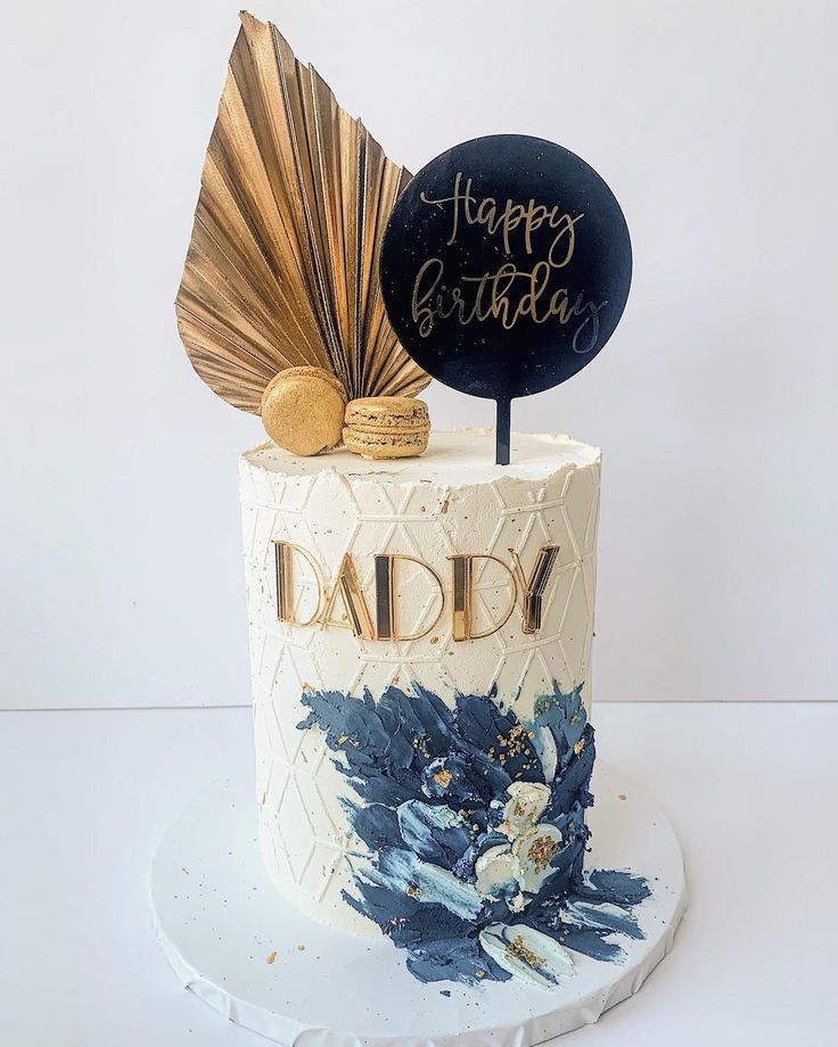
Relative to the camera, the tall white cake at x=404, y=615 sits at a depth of 0.661 metres.
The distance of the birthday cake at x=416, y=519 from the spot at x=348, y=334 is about 0.127 metres.
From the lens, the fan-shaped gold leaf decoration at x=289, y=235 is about 0.715 metres away.
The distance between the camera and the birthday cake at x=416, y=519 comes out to 0.650 metres.
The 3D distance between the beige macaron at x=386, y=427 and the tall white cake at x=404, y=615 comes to 0.090 metres.
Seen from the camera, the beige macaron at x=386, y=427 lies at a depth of 0.686 metres.
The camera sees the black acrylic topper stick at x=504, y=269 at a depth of 0.662 metres.
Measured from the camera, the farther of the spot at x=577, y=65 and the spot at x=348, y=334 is the spot at x=577, y=65.
